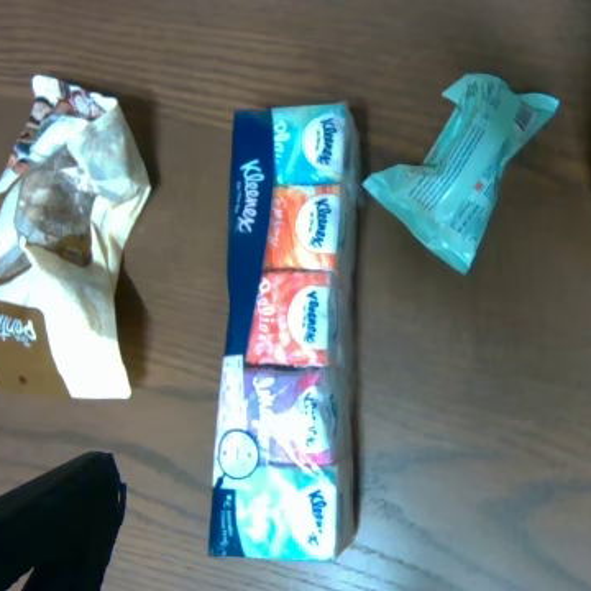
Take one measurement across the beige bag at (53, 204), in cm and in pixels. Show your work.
Real size ≈ 22.4 cm
Edges: (36, 392), (64, 83)
Apparent size = √((64 − 36)² + (392 − 83)²) = 310 px
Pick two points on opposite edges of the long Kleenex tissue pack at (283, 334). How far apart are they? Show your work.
Real size ≈ 26.2 cm
Edges: (281, 559), (287, 107)
Apparent size = √((287 − 281)² + (559 − 107)²) = 452 px
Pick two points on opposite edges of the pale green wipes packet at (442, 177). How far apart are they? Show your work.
Real size ≈ 10.9 cm
Edges: (412, 232), (496, 80)
Apparent size = √((496 − 412)² + (232 − 80)²) = 174 px
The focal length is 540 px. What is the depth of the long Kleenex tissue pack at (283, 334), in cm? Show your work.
Distance from the camera = focal length × real size / apparent size = 540 × 26.2 / 452 = 31.3 cm
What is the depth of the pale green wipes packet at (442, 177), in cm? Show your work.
Distance from the camera = focal length × real size / apparent size = 540 × 10.9 / 174 = 33.8 cm
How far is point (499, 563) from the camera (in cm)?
32.8
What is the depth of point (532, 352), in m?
0.346
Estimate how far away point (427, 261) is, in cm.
36.2
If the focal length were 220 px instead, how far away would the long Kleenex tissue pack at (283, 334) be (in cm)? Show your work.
Distance from the camera = focal length × real size / apparent size = 220 × 26.2 / 452 = 12.8 cm
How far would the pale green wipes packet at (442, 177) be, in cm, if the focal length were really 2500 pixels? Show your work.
Distance from the camera = focal length × real size / apparent size = 2500 × 10.9 / 174 = 156.6 cm
